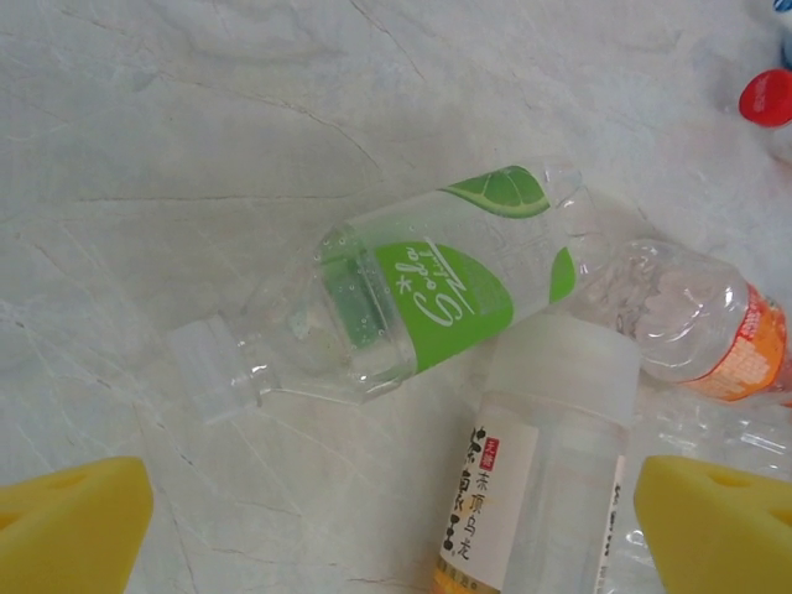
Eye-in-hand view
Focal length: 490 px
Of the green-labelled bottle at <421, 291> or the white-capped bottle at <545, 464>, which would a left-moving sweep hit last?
the green-labelled bottle
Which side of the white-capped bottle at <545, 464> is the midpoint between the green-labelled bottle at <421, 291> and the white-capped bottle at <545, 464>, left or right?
left
